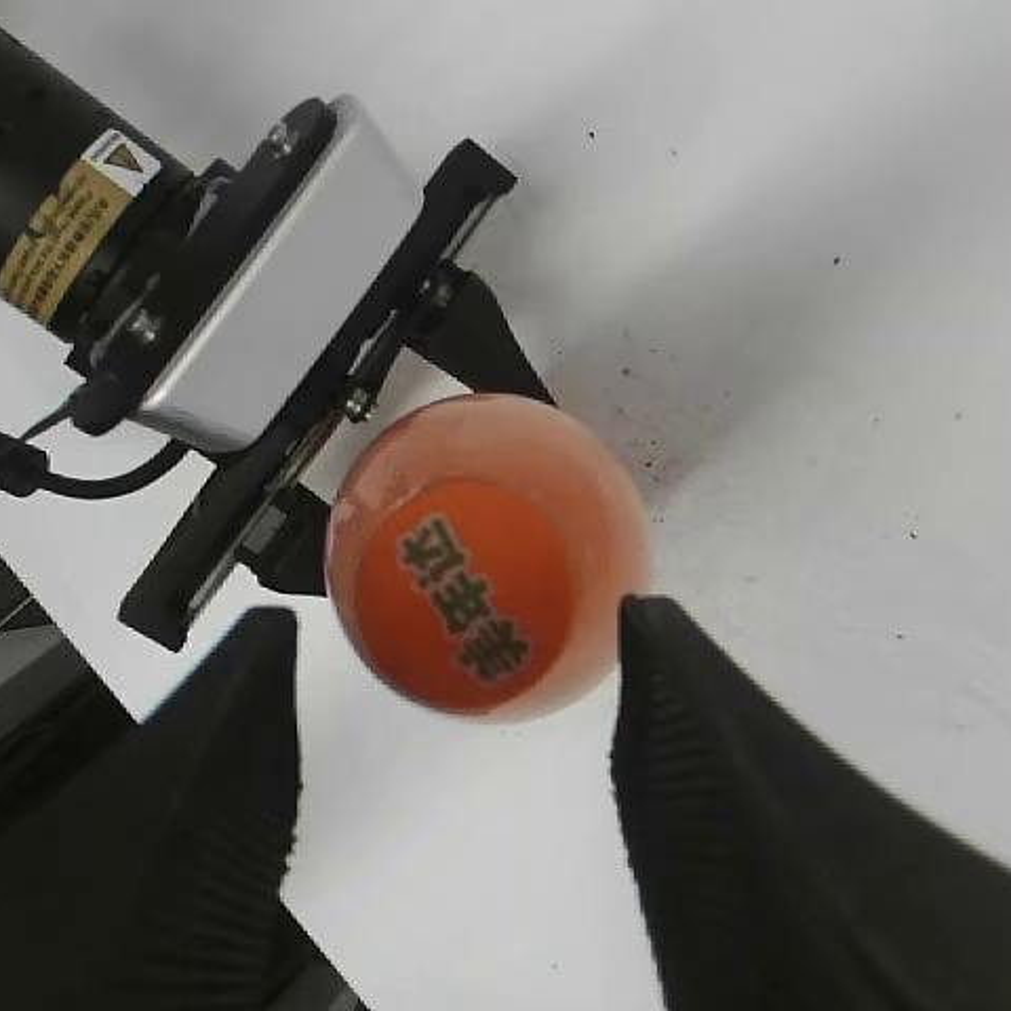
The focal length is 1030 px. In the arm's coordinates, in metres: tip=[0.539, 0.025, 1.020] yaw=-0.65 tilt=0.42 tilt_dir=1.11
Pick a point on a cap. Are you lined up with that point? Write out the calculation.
Cap: at (468, 597)
Going straight down, the gripper lands at: (463, 664)
Error right in the picture ≈ 0.001 m
Error up in the picture ≈ 0.009 m
Picture right, in the arm's axes = (cos(yaw), sin(yaw)) = (cos(-0.65), sin(-0.65)) = (0.796, -0.605)
Picture up, in the arm's axes = (-sin(yaw), cos(yaw)) = (0.605, 0.796)
Move = error right · picture right + error up · picture up = 0.001 · (0.796, -0.605) + 0.009 · (0.605, 0.796) = (0.006, 0.007) m
Goal = tip + move = (0.539, 0.025) + (0.006, 0.007) = (0.545, 0.032) m
Distance to move = √(0.006² + 0.007²) = 0.009 m
Lined up (within 0.02 m)? 0.009 < 0.02, so yes
